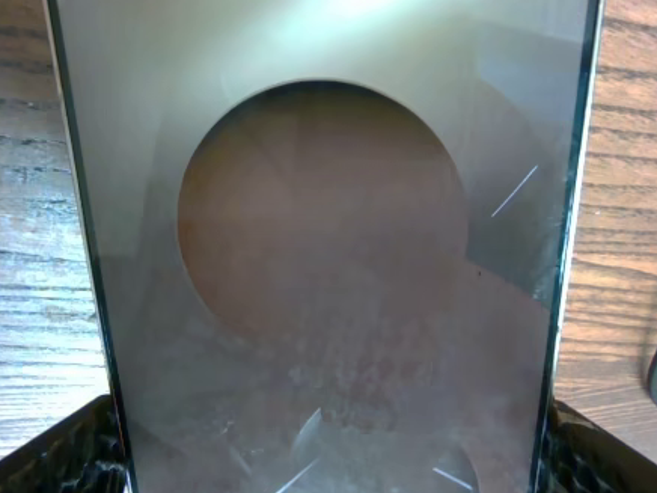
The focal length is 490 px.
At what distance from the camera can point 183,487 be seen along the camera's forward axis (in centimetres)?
9.2

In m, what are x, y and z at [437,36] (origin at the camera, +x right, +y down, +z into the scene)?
(0.015, -0.028, 0.065)

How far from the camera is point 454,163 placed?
71 millimetres

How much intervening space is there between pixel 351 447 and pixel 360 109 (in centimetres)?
5.9

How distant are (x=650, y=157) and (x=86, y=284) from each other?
0.525 ft

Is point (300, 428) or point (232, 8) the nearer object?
point (232, 8)

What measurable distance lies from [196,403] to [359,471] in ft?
0.106

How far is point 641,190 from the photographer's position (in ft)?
0.496

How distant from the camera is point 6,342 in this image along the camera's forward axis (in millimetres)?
123

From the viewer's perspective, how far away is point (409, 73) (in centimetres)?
6.7

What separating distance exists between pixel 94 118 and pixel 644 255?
180 mm

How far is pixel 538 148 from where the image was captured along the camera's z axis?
70 mm

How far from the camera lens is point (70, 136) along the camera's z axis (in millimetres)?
73

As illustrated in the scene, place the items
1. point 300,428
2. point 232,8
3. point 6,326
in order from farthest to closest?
point 6,326
point 300,428
point 232,8

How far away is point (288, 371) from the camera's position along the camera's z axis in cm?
8.4

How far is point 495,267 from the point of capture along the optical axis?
7.6cm

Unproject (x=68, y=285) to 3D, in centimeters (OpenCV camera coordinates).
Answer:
(-6.2, 0.9, 11.7)

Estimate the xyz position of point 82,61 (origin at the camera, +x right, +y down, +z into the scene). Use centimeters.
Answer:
(-3.5, -2.6, 6.9)

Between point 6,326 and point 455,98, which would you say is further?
point 6,326

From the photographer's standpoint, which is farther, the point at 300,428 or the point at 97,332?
the point at 97,332

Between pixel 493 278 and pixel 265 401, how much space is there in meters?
0.044

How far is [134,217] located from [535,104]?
0.061 m

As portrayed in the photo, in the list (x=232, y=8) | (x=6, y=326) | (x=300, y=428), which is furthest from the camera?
(x=6, y=326)
